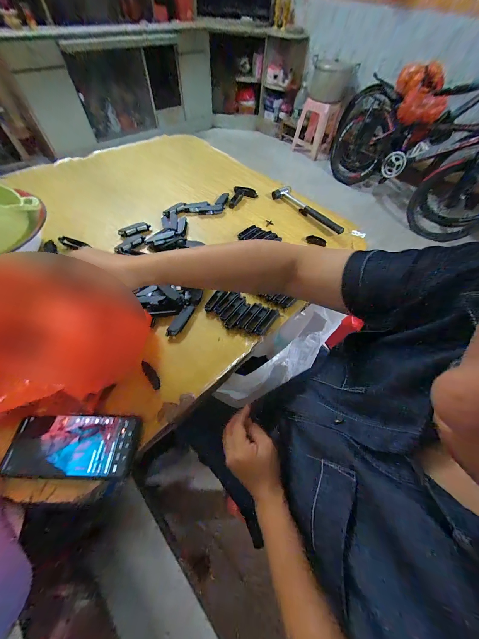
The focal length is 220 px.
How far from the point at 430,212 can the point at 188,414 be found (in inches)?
102.13

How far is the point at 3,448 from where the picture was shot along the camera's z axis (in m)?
0.307

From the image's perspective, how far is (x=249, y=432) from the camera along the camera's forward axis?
12.99 inches

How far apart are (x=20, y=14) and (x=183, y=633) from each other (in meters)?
3.167

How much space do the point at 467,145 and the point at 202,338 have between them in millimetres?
2676

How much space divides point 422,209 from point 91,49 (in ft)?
9.821

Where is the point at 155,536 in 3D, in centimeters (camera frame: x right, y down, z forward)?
(-18.5, 47.4, 48.8)

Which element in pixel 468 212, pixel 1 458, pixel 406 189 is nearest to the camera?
pixel 1 458

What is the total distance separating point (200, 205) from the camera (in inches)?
24.04

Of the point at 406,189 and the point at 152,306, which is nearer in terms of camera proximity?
the point at 152,306

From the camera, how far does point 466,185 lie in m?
1.826

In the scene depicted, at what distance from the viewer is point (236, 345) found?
1.371ft

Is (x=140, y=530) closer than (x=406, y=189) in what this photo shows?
Yes

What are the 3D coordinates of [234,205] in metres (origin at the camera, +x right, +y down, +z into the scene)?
(-0.016, -0.315, 0.621)

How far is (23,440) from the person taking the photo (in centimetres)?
30.9

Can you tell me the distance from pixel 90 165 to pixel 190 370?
2.431ft

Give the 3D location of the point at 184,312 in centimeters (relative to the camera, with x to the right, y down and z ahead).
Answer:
(-10.8, -1.3, 43.4)

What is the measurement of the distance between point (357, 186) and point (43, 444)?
9.746 feet

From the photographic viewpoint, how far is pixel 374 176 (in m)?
2.232

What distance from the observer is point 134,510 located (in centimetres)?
48.2

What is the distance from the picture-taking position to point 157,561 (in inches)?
18.45

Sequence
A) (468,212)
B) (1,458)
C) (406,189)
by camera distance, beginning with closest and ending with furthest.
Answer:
1. (1,458)
2. (468,212)
3. (406,189)

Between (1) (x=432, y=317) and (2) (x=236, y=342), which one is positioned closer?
(1) (x=432, y=317)
